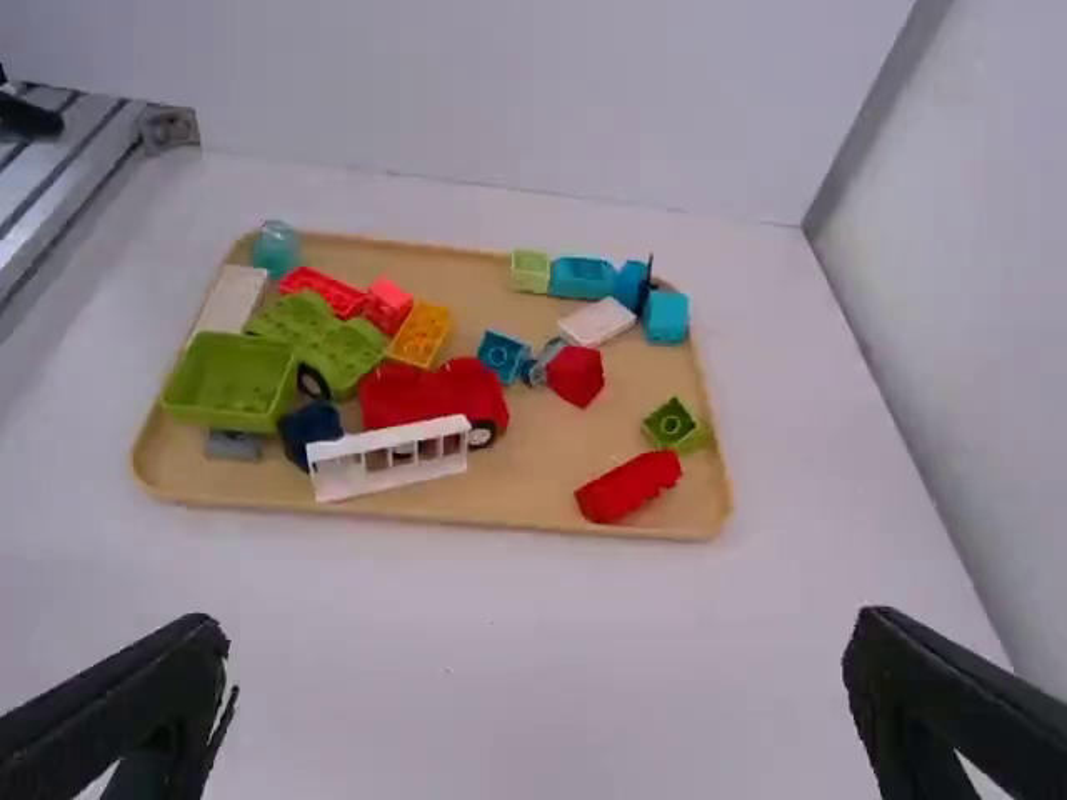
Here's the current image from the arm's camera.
I need the 3D location of the red car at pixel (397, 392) in the camera's coordinate frame (x right, y down, z forward). What is it in millimeters?
=> -90, -10, 429
